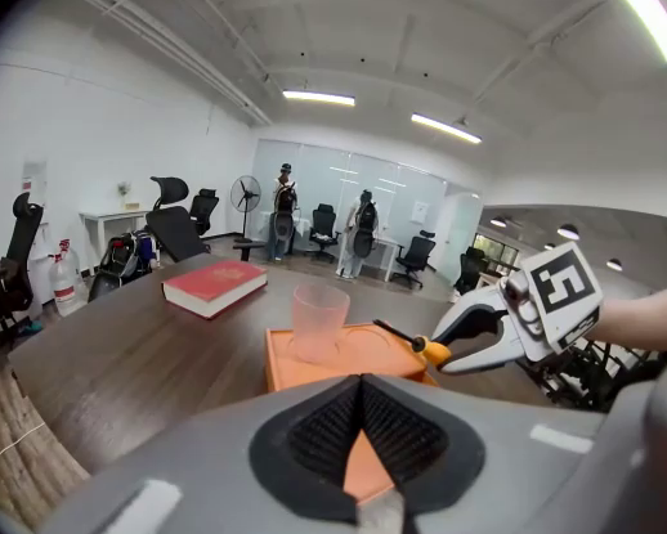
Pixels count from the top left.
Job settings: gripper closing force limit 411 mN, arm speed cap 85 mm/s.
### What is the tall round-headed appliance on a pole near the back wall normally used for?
It is a fan, used to move air and cool people in a room.

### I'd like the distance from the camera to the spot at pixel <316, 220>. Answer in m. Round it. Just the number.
4.0

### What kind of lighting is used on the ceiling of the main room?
Bright white strip lights

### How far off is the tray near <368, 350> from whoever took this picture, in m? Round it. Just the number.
0.3

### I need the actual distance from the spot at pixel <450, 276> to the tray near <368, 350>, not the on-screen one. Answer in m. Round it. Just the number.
5.2

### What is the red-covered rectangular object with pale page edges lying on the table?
A thick hardcover book

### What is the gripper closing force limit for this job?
411 mN

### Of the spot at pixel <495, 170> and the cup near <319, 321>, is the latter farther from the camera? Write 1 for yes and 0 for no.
0

